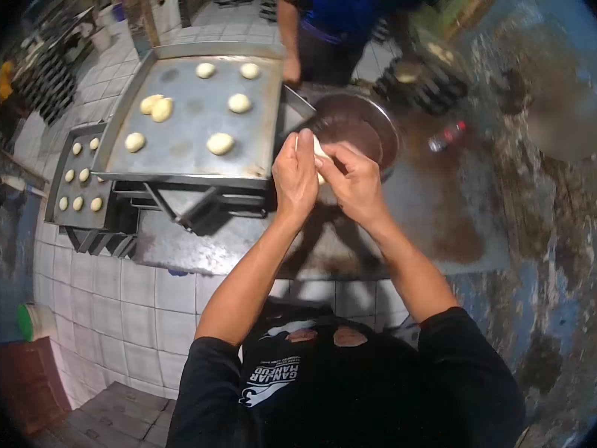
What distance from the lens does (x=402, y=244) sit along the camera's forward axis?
1.032 feet

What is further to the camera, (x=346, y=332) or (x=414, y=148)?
(x=414, y=148)

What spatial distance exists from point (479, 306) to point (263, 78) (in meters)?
1.765

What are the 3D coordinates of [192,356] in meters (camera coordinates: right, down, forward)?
(-0.160, 0.198, 0.274)

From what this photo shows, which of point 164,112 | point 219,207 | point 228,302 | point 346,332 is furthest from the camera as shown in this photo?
point 219,207

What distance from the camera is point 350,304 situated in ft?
4.754

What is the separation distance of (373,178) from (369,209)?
4.3cm

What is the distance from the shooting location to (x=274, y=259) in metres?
0.330

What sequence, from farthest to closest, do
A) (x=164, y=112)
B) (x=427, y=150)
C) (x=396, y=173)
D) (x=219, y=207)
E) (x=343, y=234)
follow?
(x=427, y=150), (x=396, y=173), (x=343, y=234), (x=219, y=207), (x=164, y=112)

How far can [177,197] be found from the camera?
50.3 cm

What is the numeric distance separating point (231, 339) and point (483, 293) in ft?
5.219

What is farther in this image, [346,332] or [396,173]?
[396,173]

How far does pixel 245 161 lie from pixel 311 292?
3.657 ft

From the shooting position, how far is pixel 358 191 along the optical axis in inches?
11.87

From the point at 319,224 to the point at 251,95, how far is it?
1.462 feet

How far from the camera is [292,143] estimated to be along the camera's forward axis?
0.320 meters

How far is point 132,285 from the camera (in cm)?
117.9

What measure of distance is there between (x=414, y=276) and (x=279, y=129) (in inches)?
19.80

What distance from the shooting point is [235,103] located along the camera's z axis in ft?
1.645

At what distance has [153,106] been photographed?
0.463 meters

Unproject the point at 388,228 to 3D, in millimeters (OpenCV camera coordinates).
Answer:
(127, 7, 308)

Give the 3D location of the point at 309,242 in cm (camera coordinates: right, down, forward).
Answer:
(3.4, 5.9, 72.9)

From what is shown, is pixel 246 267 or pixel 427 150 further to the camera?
pixel 427 150
